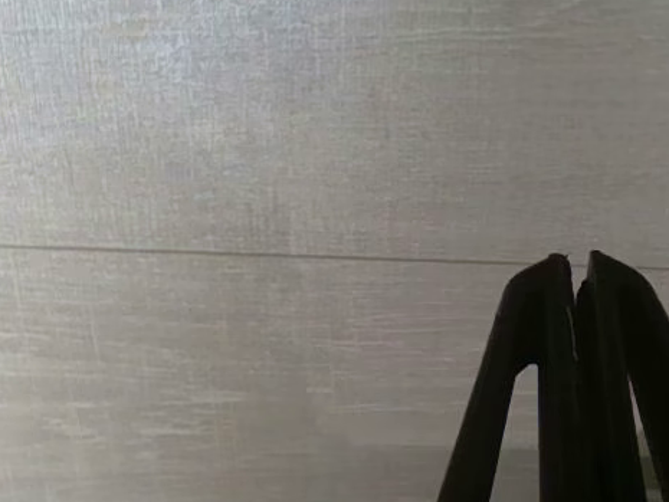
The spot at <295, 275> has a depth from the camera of fifty-one centimetres.
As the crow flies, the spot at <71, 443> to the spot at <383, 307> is twenty-one centimetres.
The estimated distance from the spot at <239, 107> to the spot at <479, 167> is twelve centimetres.
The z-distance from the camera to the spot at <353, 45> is forty-six centimetres.
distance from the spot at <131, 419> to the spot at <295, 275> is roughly thirteen centimetres
